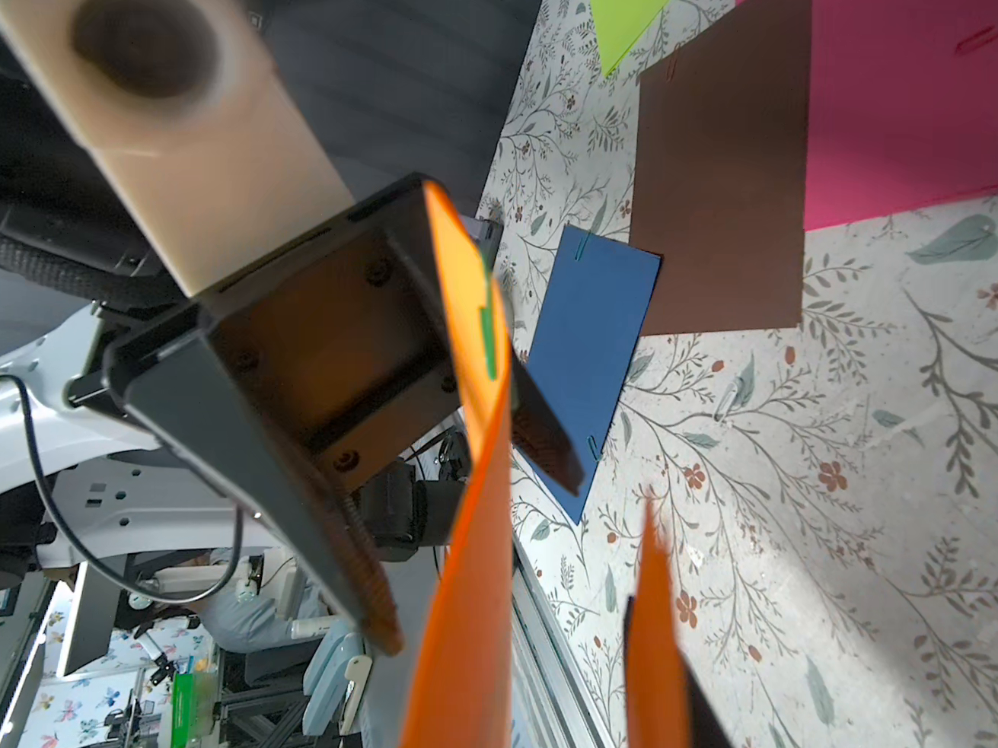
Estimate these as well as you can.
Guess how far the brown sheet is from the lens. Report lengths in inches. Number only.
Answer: 13.7
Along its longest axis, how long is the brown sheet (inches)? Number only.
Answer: 8.2
